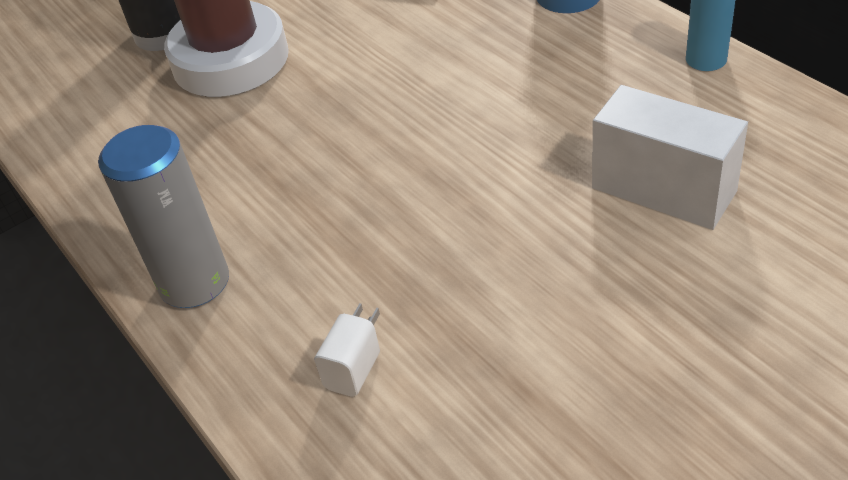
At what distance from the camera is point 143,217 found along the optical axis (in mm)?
643

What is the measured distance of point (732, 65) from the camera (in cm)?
83.4

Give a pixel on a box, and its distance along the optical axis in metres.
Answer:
(667, 155), 0.685 metres

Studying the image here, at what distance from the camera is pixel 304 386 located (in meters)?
0.656

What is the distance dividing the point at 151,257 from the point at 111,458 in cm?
78.7

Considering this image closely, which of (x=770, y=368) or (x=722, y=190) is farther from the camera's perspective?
(x=722, y=190)

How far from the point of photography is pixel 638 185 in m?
0.721

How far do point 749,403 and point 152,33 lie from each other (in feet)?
2.075

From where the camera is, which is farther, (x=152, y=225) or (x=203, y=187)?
(x=203, y=187)

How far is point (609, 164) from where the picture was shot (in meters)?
0.724

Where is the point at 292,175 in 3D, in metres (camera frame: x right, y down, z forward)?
(-0.107, -0.052, 0.802)

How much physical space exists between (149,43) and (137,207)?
35.6 cm

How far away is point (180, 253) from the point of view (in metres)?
0.671

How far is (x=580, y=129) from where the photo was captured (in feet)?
2.626

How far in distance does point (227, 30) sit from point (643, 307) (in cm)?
43.6

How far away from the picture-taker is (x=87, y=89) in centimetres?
91.6

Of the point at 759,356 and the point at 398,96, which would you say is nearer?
the point at 759,356

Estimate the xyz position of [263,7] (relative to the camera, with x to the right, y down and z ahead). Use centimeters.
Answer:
(-14.8, -21.5, 91.4)
